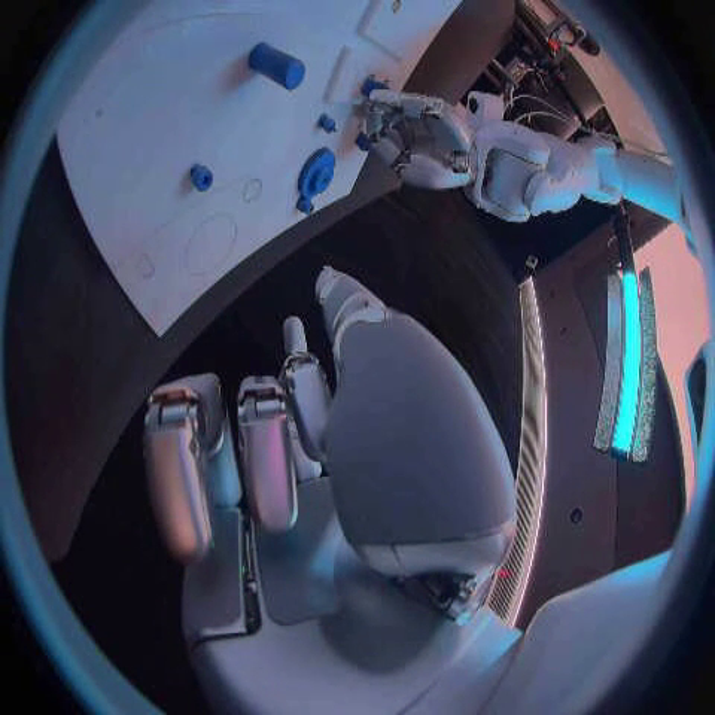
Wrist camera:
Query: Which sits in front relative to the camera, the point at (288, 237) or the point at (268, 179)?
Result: point at (268, 179)
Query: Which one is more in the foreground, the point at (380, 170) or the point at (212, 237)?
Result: point at (212, 237)
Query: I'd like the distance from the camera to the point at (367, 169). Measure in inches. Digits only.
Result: 13.6
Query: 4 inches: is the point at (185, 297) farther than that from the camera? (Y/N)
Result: Y
